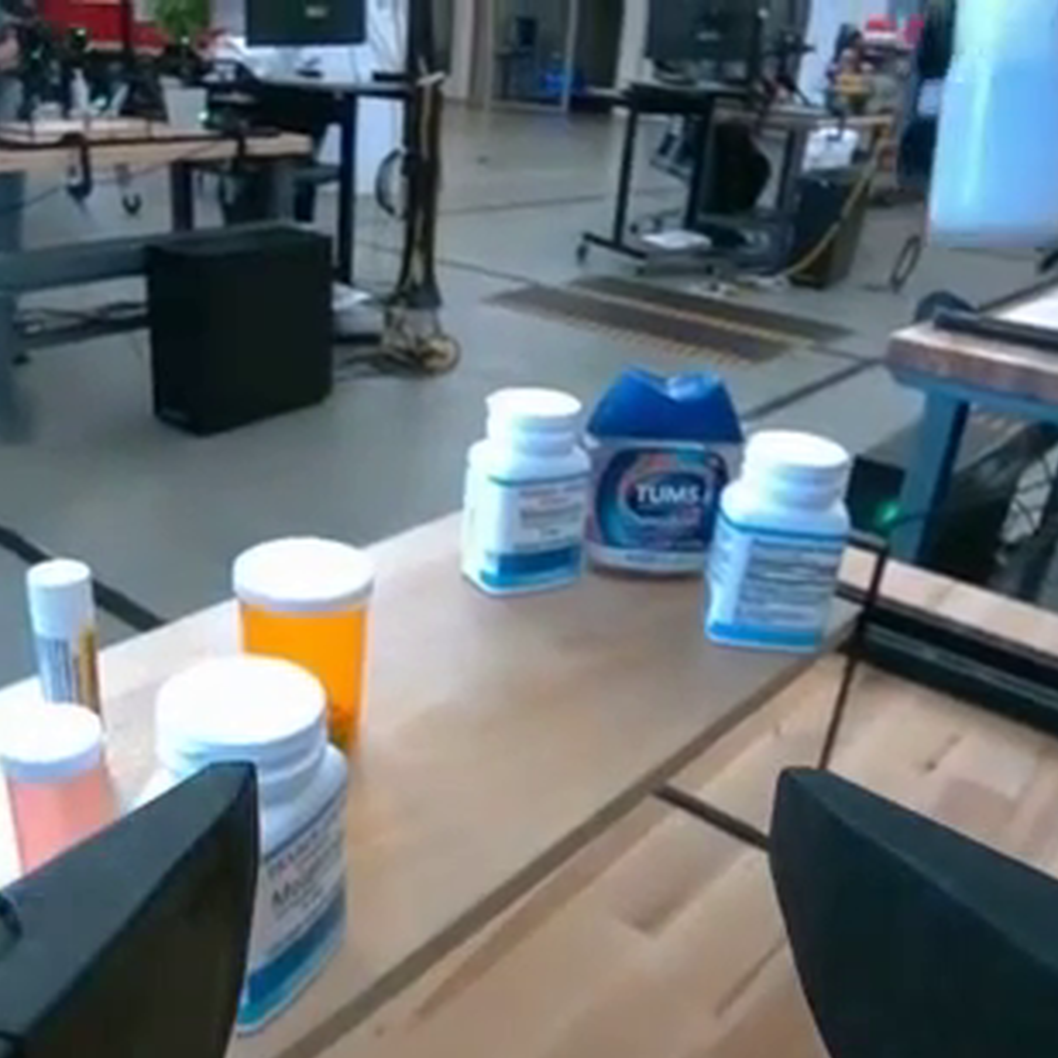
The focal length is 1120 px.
- the white-capped bottle at pixel (784, 516) width (real): 5 centimetres.
- real length of the white-capped bottle at pixel (784, 516): 9 centimetres.
- camera-to-white-capped bottle at pixel (784, 516) distance: 44 centimetres.
- camera-to-white cap at pixel (304, 571) distance: 36 centimetres.
- true distance the white-capped bottle at pixel (784, 516) to the blue bottle at pixel (661, 441): 7 centimetres.
